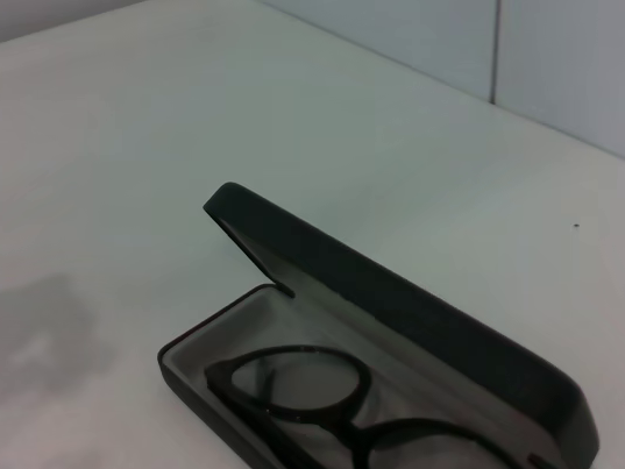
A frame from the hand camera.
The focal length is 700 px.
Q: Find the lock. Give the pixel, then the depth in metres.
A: I can't spot any lock.
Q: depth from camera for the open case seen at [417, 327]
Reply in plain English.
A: The depth of the open case seen at [417, 327] is 0.219 meters.
